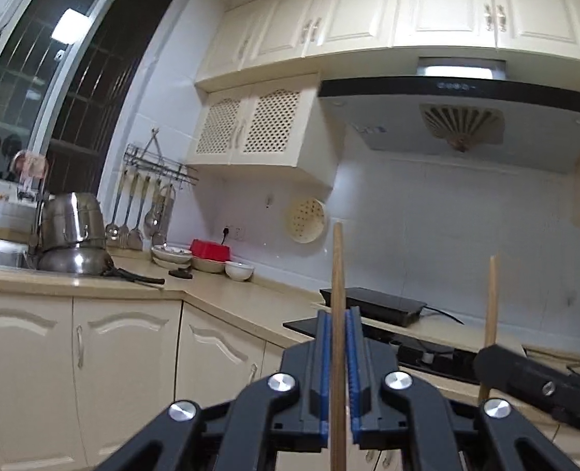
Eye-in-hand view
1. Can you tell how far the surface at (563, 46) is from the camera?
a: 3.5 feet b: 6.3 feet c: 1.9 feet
c
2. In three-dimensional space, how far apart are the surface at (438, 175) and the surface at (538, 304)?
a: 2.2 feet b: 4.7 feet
a
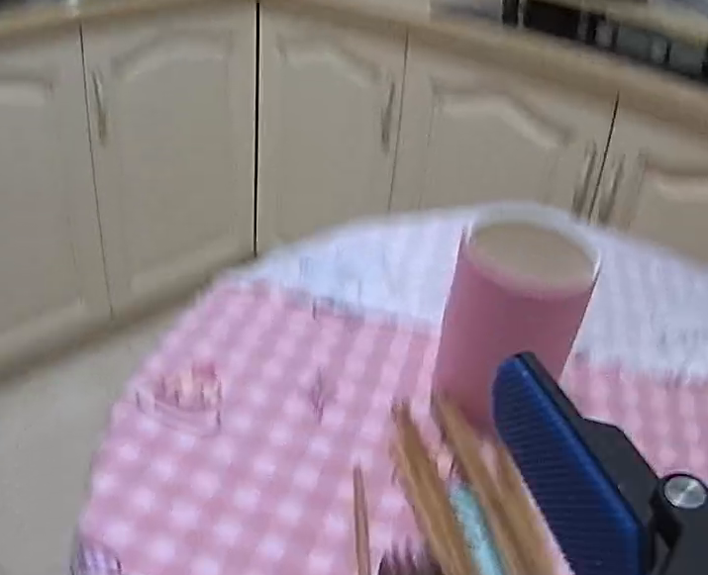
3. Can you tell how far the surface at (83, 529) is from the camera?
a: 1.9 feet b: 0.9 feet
b
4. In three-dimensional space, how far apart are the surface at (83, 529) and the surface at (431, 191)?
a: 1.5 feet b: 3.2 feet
b
